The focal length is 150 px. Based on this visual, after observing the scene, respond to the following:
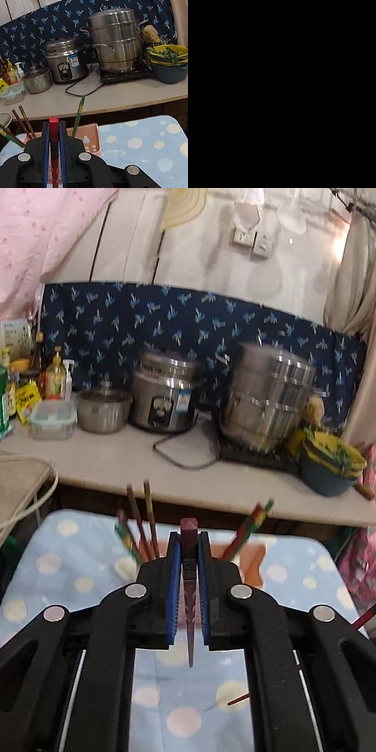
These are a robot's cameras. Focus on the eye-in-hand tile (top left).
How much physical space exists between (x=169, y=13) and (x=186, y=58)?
47.4 centimetres

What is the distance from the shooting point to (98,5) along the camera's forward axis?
37.85 inches

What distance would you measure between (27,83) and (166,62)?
773mm

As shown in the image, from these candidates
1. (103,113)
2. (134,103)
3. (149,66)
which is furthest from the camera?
(149,66)

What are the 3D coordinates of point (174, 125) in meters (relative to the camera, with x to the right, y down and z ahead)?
(0.298, 0.111, 0.501)

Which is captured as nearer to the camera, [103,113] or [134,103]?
[134,103]

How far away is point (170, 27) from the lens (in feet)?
2.974

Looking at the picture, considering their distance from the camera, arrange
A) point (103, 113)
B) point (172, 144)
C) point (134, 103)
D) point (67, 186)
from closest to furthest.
point (67, 186) → point (172, 144) → point (134, 103) → point (103, 113)

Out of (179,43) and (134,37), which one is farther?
(179,43)

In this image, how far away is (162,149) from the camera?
0.422 meters

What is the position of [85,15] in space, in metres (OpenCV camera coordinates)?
(-0.040, -0.545, 0.995)

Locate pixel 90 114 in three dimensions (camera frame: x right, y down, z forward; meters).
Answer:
(-0.016, 0.089, 0.673)

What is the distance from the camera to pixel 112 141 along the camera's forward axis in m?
0.502

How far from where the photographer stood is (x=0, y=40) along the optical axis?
1081mm

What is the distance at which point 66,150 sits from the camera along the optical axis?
0.275 ft

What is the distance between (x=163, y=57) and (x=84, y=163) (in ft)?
2.239

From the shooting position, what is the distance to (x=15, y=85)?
36.21 inches

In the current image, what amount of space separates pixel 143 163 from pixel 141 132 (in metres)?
0.131

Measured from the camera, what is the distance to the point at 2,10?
3.413ft

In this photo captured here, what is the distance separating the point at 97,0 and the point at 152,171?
103.1cm

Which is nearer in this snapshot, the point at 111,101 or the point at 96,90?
the point at 111,101

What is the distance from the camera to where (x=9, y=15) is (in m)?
1.068

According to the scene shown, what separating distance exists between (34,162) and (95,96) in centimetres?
67.5
